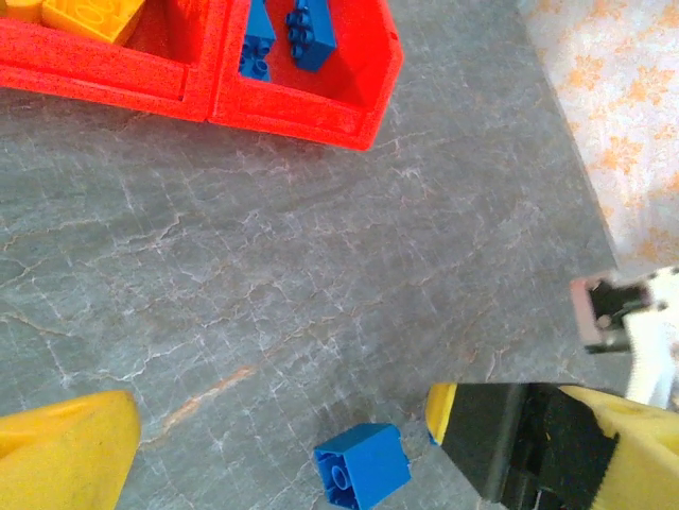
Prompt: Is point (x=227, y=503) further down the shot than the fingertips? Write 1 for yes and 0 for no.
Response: 1.

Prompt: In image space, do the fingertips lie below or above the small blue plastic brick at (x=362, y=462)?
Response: Above.

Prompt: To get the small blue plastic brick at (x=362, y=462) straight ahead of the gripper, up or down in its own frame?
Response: Down.

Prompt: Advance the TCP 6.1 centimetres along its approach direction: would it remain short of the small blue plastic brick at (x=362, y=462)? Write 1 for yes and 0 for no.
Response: 1

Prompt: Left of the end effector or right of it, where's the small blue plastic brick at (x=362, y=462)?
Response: Right.

